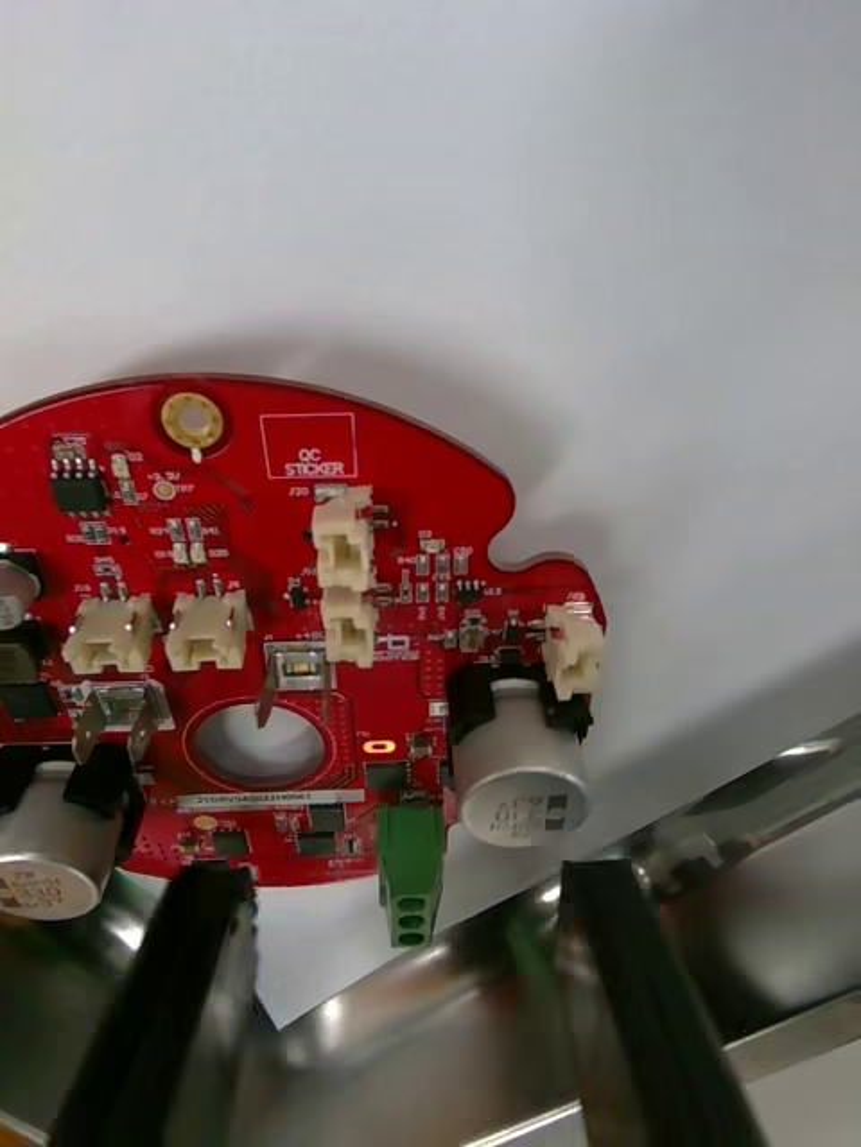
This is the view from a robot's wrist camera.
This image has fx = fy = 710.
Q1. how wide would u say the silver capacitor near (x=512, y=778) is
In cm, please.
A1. 1.5 cm.

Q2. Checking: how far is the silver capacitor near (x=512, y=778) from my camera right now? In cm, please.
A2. 7.9 cm.

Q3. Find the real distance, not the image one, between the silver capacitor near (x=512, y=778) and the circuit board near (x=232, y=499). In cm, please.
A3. 4.4 cm.

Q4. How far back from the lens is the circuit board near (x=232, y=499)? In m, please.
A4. 0.075 m.

